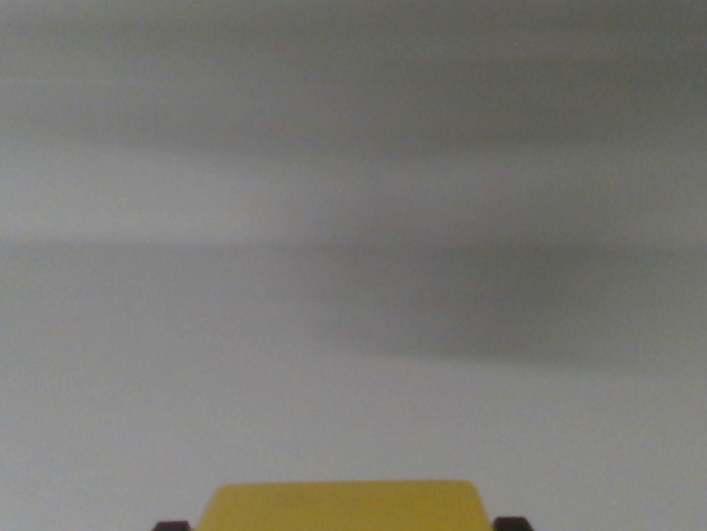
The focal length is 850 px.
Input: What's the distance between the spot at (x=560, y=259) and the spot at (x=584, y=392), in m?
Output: 0.037 meters.
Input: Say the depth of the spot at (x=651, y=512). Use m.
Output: 0.234 meters.
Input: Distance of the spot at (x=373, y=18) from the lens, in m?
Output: 0.224 meters.
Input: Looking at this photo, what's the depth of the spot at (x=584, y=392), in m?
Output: 0.232 meters.
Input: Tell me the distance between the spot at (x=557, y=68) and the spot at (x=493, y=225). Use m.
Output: 0.044 meters.
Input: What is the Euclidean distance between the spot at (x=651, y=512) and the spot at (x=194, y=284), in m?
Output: 0.138 meters.
